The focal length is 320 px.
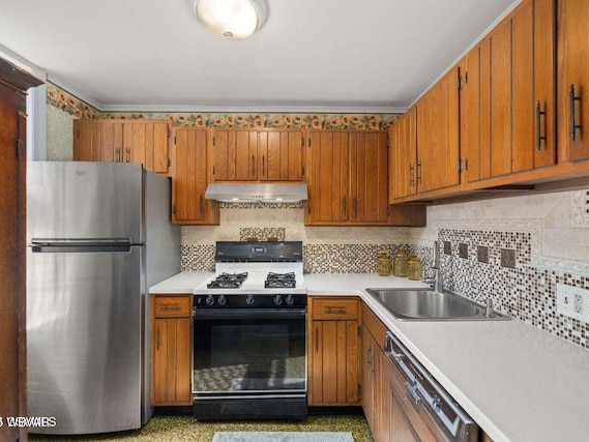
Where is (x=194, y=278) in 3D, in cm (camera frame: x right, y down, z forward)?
(-82, 48, 259)

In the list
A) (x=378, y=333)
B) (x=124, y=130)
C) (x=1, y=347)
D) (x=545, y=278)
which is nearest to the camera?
(x=1, y=347)

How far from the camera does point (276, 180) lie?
269 centimetres

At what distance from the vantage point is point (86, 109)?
9.05ft

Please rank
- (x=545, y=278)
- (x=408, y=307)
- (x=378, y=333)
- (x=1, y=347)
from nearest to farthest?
1. (x=1, y=347)
2. (x=545, y=278)
3. (x=378, y=333)
4. (x=408, y=307)

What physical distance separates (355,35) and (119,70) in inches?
65.0

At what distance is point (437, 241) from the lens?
225 centimetres

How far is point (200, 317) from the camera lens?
220 cm

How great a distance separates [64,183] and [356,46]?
2.05 meters

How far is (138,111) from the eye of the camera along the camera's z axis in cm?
292

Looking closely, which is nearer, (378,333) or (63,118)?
(378,333)

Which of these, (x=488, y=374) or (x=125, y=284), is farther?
(x=125, y=284)

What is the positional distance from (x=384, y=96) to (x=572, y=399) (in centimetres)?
240

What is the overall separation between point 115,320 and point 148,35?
1785mm

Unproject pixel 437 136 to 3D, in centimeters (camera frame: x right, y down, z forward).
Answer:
(82, -49, 181)

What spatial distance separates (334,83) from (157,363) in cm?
245

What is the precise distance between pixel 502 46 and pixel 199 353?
2.40 meters

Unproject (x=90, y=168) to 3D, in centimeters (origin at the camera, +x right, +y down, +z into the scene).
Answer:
(-134, -35, 209)

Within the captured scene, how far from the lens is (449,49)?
1.97m

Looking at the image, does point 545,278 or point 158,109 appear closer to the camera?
point 545,278

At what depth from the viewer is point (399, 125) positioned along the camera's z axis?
2435 mm

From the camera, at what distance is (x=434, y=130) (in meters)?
1.85

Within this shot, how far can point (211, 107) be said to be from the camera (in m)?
2.91
